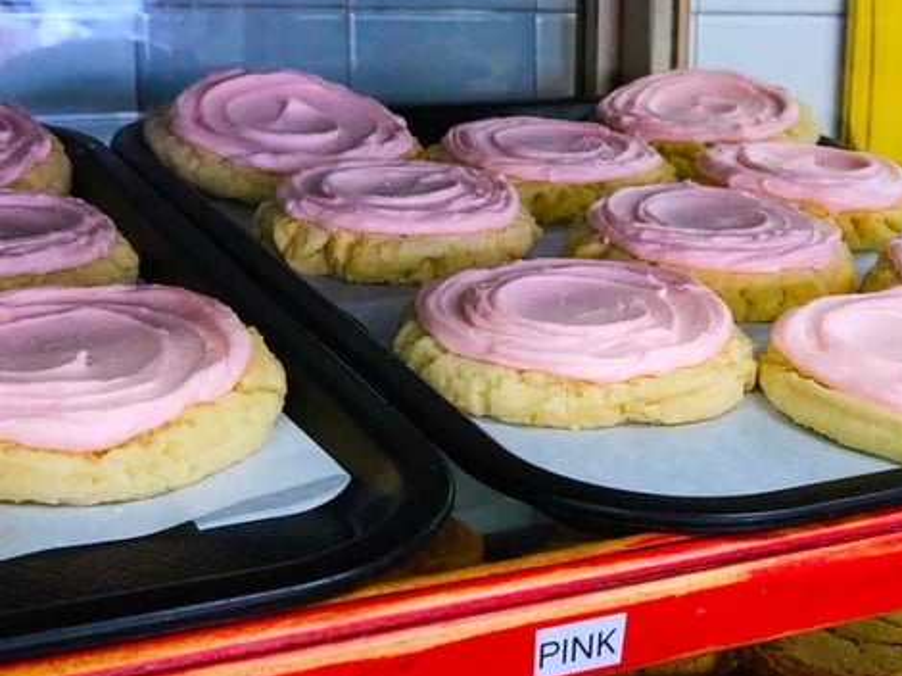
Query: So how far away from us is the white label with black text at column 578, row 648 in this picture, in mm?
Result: 539mm
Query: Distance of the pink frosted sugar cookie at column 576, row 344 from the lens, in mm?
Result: 641mm
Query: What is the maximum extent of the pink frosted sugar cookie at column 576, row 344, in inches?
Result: 4.0in
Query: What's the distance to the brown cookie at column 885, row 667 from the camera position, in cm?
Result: 68.8cm
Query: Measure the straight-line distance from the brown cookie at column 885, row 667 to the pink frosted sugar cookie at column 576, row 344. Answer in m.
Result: 0.144m
